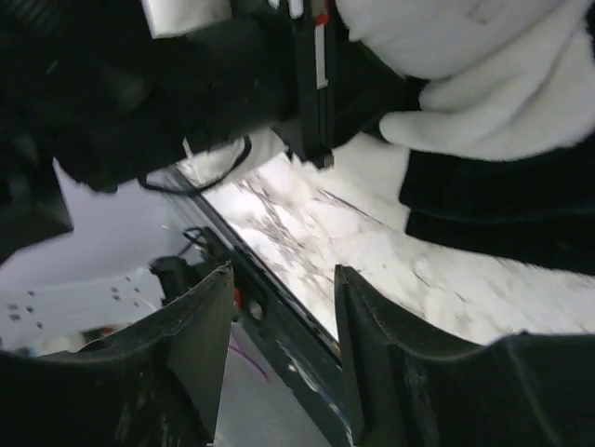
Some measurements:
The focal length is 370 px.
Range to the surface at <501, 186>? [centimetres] The depth of the surface at <501, 186> is 23.9 centimetres.
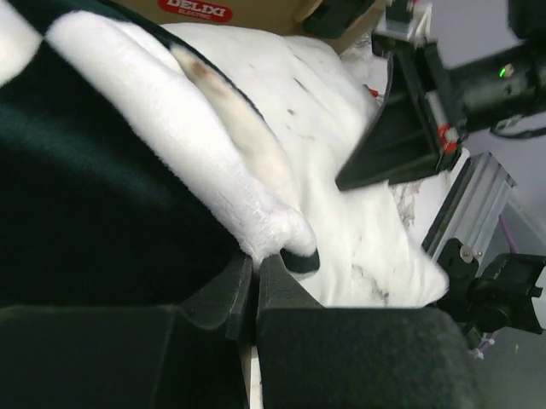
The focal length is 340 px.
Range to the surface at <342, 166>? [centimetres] The depth of the surface at <342, 166> is 27.1 centimetres.
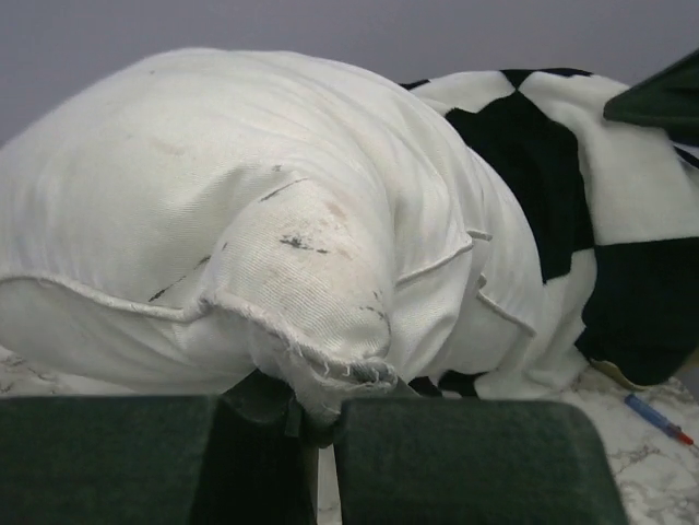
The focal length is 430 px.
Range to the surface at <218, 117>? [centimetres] The depth of the surface at <218, 117> is 12.4 centimetres.
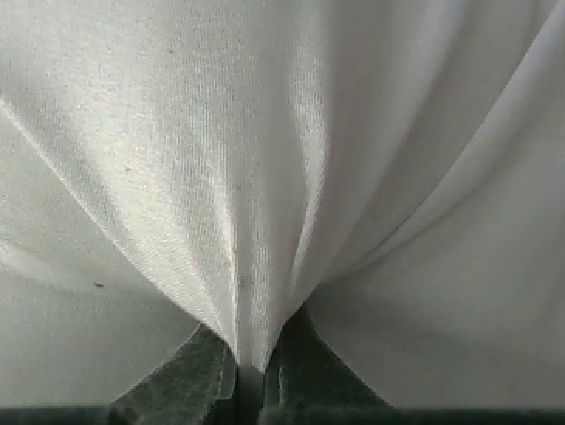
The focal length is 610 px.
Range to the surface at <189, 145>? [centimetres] The depth of the surface at <189, 145> is 10.2 centimetres.
